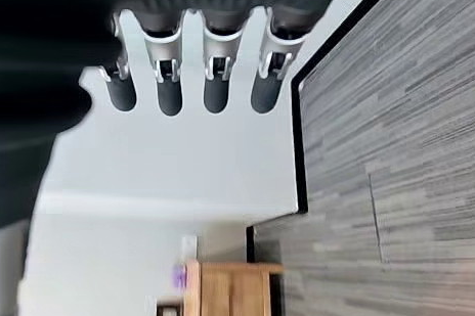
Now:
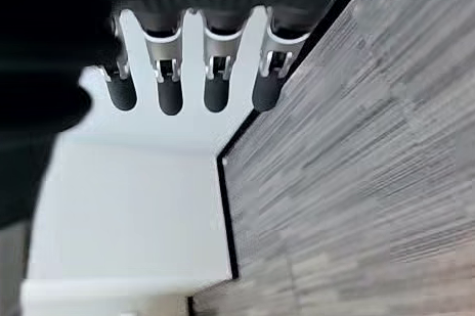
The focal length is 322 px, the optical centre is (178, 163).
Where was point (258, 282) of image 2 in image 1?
[329, 217]
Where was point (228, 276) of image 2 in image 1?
[294, 209]
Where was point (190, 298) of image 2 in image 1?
[250, 228]
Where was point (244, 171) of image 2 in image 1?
[325, 95]
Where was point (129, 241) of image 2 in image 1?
[194, 167]
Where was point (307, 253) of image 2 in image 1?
[398, 187]
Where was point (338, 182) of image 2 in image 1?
[456, 105]
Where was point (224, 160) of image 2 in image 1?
[301, 83]
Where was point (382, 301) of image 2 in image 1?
out of view
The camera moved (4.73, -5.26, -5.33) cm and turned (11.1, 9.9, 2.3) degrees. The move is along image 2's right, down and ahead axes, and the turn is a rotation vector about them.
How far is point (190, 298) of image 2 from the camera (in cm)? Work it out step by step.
Match in image 1: (250, 228)
Lens distortion: small
With the camera's turn undone = (250, 228) rotated by (-11.1, -9.9, -2.3) degrees = (199, 292)
Shift in x = 199 - 190 = 9 px, too small to triangulate
Depth by eye ≈ 174.7 cm
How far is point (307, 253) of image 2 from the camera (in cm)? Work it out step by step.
Match in image 1: (398, 187)
Lens distortion: small
With the camera's turn undone = (398, 187) rotated by (-11.1, -9.9, -2.3) degrees = (331, 239)
Shift in x = 331 - 307 = 24 px
Pixels from centre = 331 - 178 = 153 px
Depth = (focal length × move right - pixels from centre × move ahead) / shift = (322 × 4.73 - 153 × (-5.33)) / 24 = (1523.06 - (-815.49)) / 24 = 2338.55 / 24 = 97.4 cm
